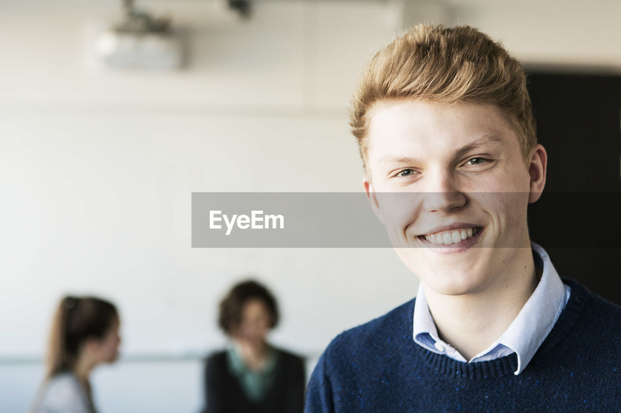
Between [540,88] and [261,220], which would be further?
[540,88]

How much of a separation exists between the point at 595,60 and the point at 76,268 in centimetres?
342

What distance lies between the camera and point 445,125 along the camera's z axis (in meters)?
0.91

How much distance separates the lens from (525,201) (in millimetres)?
967

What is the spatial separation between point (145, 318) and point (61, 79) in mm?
1483

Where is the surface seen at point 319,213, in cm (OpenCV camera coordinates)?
(6, 4, 431)

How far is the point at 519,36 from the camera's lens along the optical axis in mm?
4429

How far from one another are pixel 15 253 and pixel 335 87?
212cm

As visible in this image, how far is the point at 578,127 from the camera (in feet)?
14.5

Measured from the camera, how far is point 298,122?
4.33 metres

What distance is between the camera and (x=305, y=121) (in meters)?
4.33

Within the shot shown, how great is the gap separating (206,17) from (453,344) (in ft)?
11.8

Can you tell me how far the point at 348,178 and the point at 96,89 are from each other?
158 cm

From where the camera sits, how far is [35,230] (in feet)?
13.5

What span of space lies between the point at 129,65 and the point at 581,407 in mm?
3569

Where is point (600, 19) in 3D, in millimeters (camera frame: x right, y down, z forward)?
(1823, -1181, 4510)

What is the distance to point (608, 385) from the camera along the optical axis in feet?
3.03

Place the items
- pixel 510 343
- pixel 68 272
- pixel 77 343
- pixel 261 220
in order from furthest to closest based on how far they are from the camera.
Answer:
pixel 68 272 → pixel 77 343 → pixel 261 220 → pixel 510 343

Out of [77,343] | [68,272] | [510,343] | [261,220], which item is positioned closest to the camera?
[510,343]

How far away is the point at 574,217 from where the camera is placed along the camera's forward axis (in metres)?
4.49

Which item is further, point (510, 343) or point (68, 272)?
point (68, 272)

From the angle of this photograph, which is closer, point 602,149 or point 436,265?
point 436,265

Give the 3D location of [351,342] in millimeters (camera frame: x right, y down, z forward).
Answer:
(65, 218, 1131)
